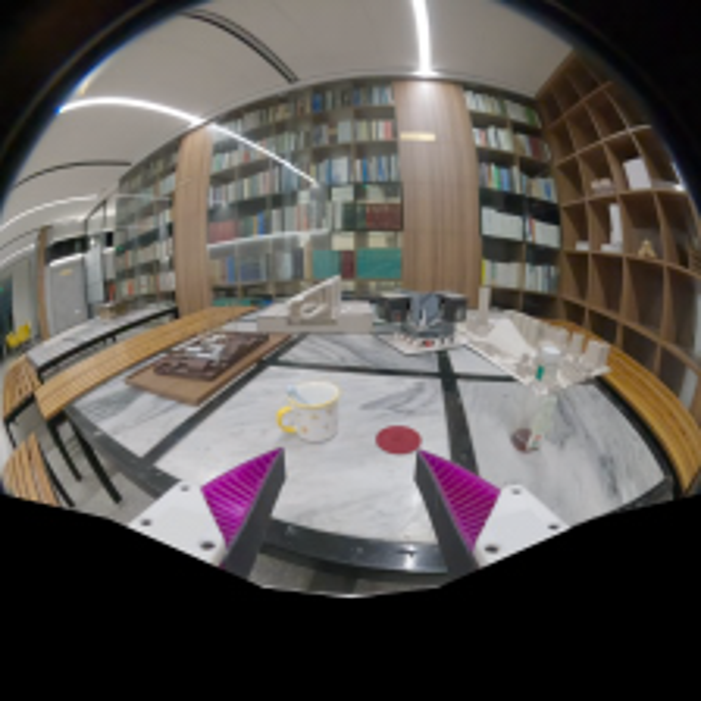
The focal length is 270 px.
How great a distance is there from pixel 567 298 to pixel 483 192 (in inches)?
55.76

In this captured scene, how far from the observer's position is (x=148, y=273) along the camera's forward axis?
3.140 metres

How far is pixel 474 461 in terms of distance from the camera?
17.20 inches

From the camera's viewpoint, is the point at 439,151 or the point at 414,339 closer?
the point at 414,339

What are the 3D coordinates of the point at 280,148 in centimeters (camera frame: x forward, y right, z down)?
(227.1, -76.2, -216.3)

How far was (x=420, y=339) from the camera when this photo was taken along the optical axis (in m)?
1.034

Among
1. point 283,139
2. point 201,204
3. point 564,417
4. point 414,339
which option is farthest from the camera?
point 201,204

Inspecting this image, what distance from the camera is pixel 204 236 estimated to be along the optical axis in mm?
2769

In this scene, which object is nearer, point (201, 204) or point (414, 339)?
point (414, 339)

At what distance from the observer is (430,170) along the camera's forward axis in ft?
6.903

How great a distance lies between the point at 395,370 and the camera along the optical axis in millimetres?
838

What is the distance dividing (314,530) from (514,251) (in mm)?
2999

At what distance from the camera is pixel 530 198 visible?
2.017 metres

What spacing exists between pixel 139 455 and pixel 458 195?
280.6 cm

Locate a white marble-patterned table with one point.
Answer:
[377, 402]

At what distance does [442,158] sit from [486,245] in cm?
104.5

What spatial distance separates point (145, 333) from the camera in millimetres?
1517

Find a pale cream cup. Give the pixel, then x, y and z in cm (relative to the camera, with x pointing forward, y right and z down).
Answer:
(308, 408), at (48.3, -7.7, 10.6)

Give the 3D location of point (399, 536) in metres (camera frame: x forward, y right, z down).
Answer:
(0.305, 0.066, 0.256)
